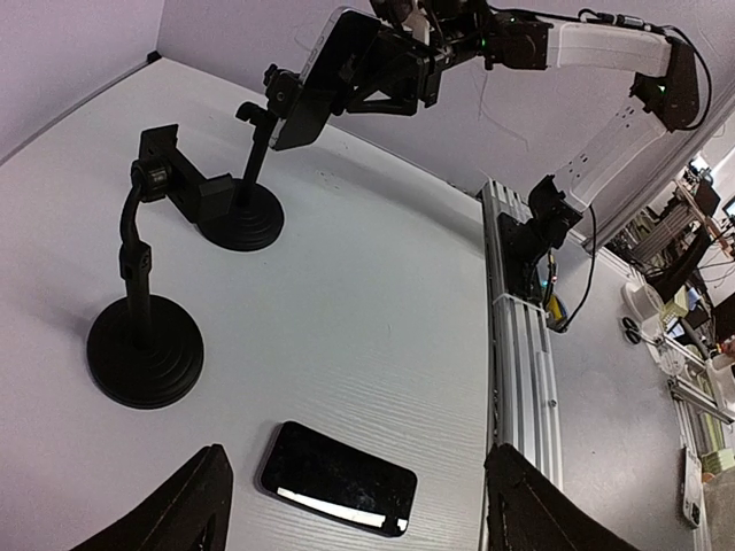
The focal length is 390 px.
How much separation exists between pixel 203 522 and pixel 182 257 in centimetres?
36.8

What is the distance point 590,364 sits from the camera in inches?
22.32

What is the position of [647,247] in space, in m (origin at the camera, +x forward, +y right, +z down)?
(2.654, 2.425, -0.178)

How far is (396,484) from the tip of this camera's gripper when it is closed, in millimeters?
288

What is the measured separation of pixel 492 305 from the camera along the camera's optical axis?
565mm

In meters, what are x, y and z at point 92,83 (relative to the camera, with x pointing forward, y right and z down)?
(0.513, -0.452, -0.317)

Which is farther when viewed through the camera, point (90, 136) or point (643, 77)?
point (90, 136)

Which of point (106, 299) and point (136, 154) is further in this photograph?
point (136, 154)

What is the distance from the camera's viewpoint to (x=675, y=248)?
97.42 inches

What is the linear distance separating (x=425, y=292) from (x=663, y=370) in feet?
2.11

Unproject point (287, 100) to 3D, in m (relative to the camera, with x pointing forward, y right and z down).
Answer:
(0.298, -0.057, -0.138)

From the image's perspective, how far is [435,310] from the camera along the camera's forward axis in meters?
0.51

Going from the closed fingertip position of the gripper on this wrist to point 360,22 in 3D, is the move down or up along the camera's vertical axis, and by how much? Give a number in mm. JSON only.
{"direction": "up", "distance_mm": 250}

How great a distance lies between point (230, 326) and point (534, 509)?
355 mm

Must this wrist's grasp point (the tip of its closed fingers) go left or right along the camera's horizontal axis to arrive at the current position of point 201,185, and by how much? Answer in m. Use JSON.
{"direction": "left", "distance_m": 0.082}

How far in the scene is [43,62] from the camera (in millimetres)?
373

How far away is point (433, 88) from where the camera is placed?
36.0 centimetres

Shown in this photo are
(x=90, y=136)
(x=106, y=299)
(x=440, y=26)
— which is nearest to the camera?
(x=106, y=299)

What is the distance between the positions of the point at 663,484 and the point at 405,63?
757 mm

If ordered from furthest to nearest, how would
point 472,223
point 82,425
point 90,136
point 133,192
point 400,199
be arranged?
point 472,223 → point 400,199 → point 90,136 → point 82,425 → point 133,192

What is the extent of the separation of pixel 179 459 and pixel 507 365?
40.9 centimetres

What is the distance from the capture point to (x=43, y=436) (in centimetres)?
23.5

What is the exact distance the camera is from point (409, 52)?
32.1 centimetres

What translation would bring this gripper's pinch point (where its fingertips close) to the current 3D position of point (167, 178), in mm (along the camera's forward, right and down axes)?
(103, -105, -103)

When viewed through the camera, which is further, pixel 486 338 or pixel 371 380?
pixel 486 338

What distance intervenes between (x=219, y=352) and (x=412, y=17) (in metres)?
0.37

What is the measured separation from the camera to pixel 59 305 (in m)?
0.31
